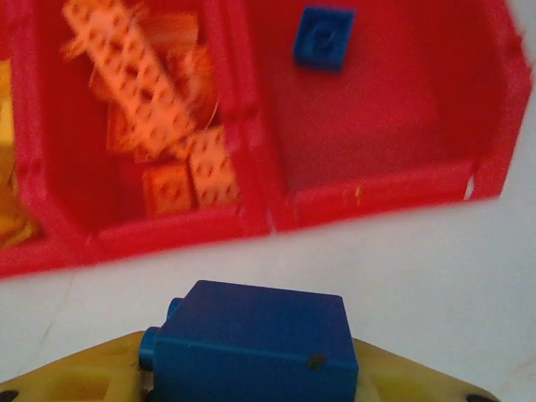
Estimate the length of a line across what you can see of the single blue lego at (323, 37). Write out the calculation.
Actual size: about 3.2 cm
Edges: (297, 31), (347, 44)
Apparent size = sqrt((347 - 297)^2 + (44 - 31)^2) = 52 px
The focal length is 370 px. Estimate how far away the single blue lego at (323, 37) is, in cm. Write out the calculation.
Depth = focal length * actual size / apparent size = 370 * 3.2 / 52 = 22.8 cm
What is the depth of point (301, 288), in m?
0.237
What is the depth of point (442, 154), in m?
0.221
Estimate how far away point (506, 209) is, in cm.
21.3
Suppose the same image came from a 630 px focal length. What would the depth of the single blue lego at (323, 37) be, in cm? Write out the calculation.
Depth = focal length * actual size / apparent size = 630 * 3.2 / 52 = 38.8 cm
